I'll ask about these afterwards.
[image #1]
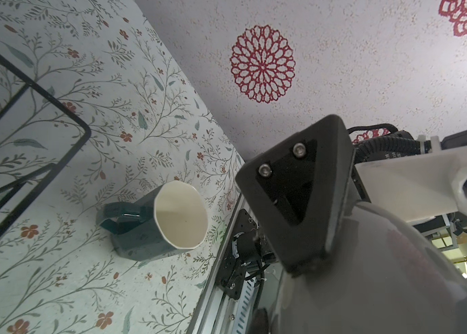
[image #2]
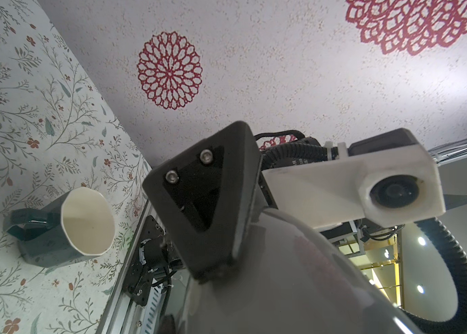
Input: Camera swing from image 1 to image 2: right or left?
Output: right
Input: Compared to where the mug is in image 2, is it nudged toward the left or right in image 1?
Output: right
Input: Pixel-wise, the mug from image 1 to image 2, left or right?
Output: left
